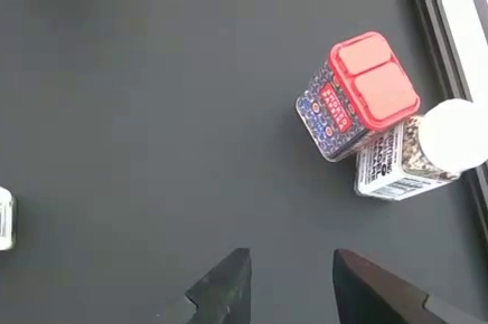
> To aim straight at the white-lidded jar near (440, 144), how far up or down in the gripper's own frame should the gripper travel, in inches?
0.4in up
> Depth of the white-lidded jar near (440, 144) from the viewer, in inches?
Approx. 8.8in
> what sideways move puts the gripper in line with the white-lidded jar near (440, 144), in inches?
4.1in to the right
